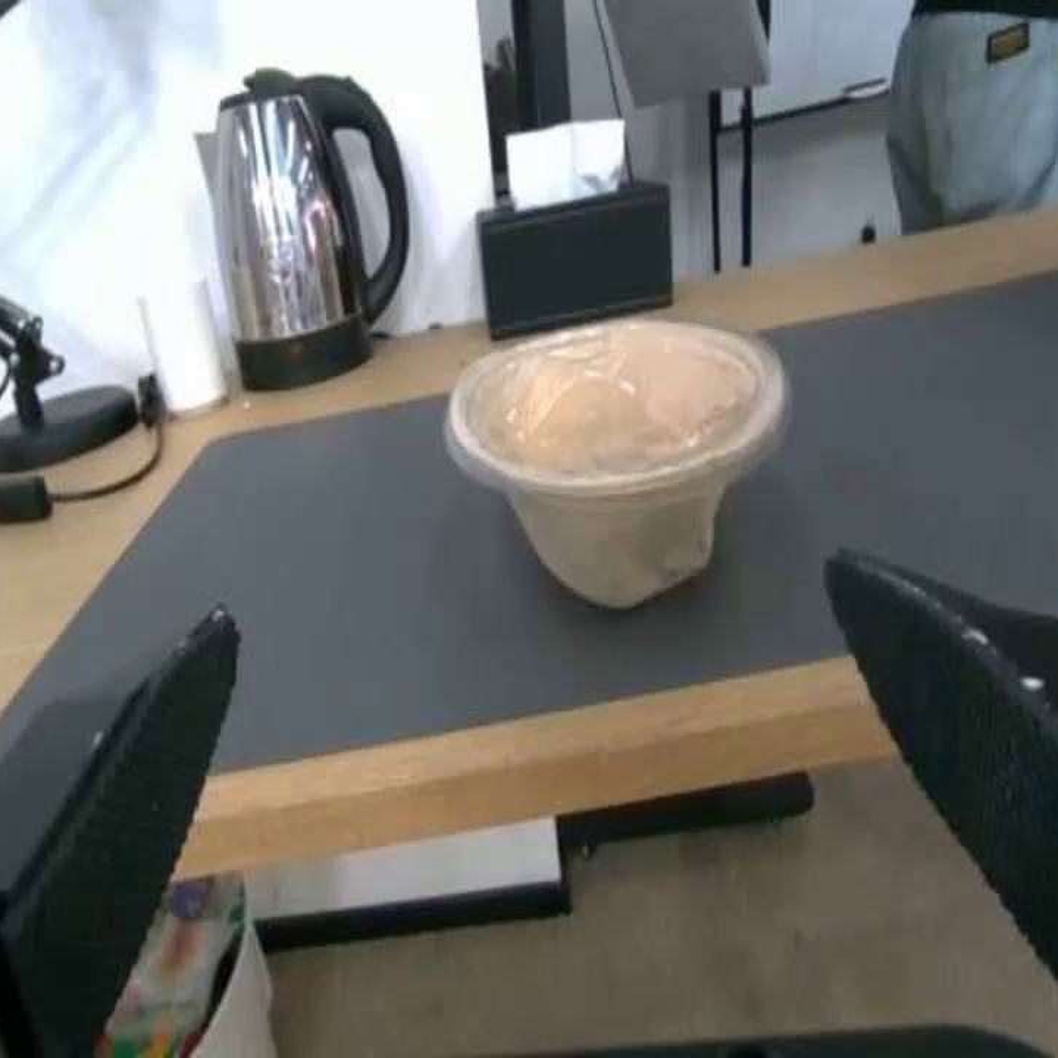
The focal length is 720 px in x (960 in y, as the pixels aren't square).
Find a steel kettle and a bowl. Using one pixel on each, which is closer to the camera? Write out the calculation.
Steel kettle: at (303, 291), depth ≈ 71.3 cm
Bowl: at (612, 431), depth ≈ 38.9 cm
Comparison: 38.9 < 71.3
Answer: bowl
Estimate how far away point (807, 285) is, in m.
0.729
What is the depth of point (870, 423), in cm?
40.8
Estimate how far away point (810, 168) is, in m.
2.719
